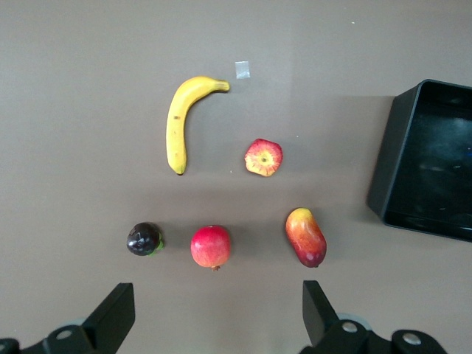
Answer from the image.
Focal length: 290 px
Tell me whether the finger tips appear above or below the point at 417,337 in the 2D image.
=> above
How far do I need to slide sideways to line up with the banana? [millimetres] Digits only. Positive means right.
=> -62
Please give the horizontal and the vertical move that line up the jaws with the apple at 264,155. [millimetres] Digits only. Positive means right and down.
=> 55, -76
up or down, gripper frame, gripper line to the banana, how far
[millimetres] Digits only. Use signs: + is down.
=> -193
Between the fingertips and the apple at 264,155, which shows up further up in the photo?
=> the apple at 264,155
